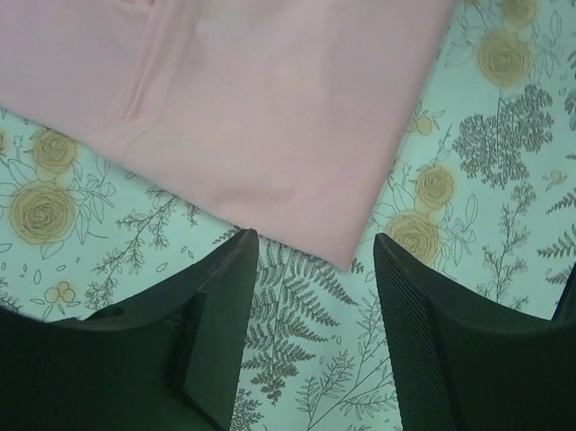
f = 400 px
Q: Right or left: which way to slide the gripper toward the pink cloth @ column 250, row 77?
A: Left.
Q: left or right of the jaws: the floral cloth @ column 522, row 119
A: Right.
